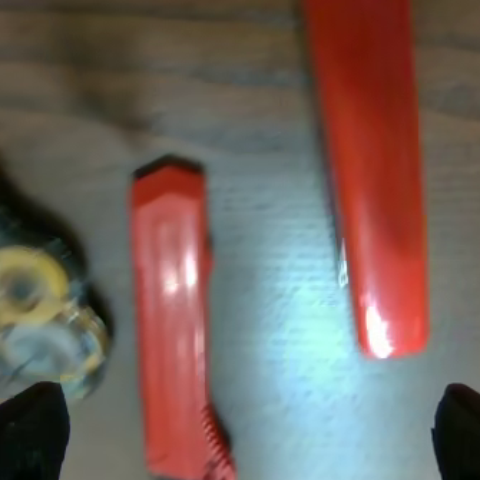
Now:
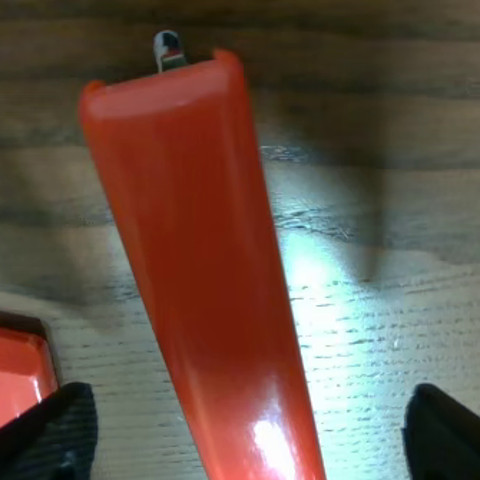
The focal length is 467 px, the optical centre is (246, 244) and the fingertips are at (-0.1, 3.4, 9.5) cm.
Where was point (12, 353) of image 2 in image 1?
[185, 182]
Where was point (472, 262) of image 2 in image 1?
out of view
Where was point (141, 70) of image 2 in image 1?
out of view
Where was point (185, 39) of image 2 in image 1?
out of view
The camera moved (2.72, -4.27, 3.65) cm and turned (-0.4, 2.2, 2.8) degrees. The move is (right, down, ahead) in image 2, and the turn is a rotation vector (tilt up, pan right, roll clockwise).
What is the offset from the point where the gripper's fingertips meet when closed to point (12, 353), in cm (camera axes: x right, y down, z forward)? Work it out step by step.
In image 1: (185, 182)
Lens distortion: small
With the camera's turn undone = (185, 182) rotated by (0.4, -2.2, -2.8) degrees = (164, 182)
Disparity in y = 182 − 353 = -171 px
Pixels from centre = 182 − 244 = -62 px
Depth = (focal length × move down − pixels from centre × move ahead) ÷ disparity = (467 × (-4.27) − (-62) × 3.65) ÷ (-171) = (-1994.09 − (-226.3)) ÷ (-171) = -1767.79 ÷ (-171) = 10.3 cm
Right of the camera = (x − centre x) × depth ÷ focal length = (12 − 246) × 10.3 ÷ 467 = -5.2 cm
Down from the camera = (y − centre y) × depth ÷ focal length = (353 − 244) × 10.3 ÷ 467 = 2.4 cm
Offset = (right, down, depth) − fingertips = (-5.2, 2.4, 10.3) − (-0.1, 3.4, 9.5) = (-5.1, -1.0, 0.8) cm
Would the fingertips close on that exact spot? no
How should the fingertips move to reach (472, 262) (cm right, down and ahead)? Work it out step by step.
In image 1: out of view, so can't triangulate
Depth ≈ 10.7 cm
Right of the camera = (x − centre x) × depth ÷ focal length = (472 − 246) × 10.7 ÷ 467 = 5.2 cm
Down from the camera = (y − centre y) × depth ÷ focal length = (262 − 244) × 10.7 ÷ 467 = 0.4 cm
Offset = (right, down, depth) − fingertips = (5.2, 0.4, 10.7) − (-0.1, 3.4, 9.5) = (5.3, -3.0, 1.2) cm
Would the fingertips close on that exact spot? no
